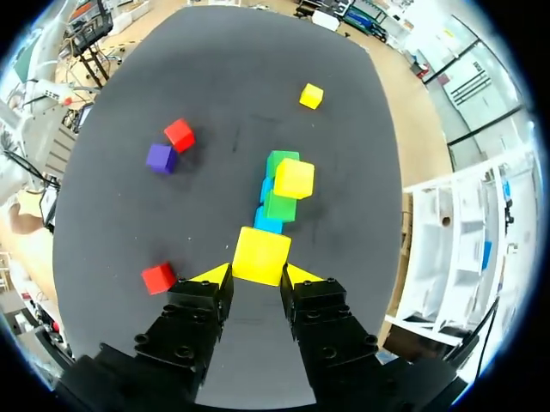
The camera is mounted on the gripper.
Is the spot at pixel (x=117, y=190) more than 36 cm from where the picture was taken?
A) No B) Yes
A) No
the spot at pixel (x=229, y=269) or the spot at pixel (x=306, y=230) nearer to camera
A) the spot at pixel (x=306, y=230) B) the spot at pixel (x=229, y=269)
B) the spot at pixel (x=229, y=269)
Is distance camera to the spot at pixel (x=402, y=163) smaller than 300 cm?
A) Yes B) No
A) Yes
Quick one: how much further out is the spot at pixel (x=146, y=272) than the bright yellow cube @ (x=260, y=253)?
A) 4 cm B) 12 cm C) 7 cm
C) 7 cm
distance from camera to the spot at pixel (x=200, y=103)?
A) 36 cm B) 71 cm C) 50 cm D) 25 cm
D) 25 cm
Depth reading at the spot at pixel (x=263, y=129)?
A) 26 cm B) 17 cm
A) 26 cm
